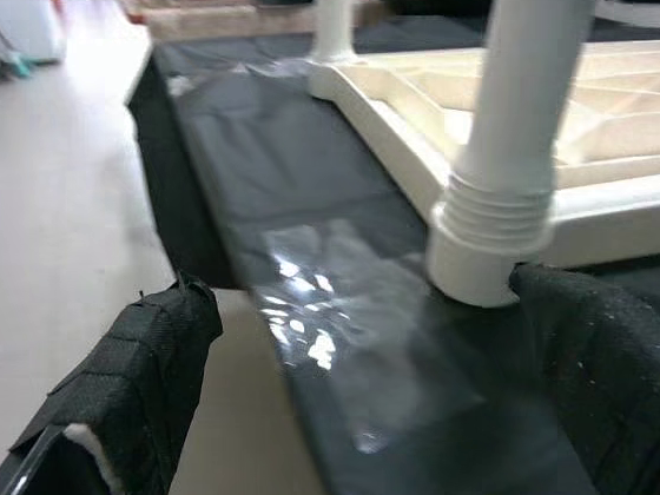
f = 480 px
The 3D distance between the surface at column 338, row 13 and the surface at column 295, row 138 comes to 15.5 centimeters.
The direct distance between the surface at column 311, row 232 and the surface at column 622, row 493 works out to 23.5 centimeters.
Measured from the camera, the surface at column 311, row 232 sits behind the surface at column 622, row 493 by 22.4 centimeters.
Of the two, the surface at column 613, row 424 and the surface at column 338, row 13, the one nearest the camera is the surface at column 613, row 424.
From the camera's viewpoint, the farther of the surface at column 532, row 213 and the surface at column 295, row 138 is the surface at column 295, row 138.
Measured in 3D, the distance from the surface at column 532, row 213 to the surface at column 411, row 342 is 7.6 centimeters.
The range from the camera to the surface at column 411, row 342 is 21.7 centimeters.
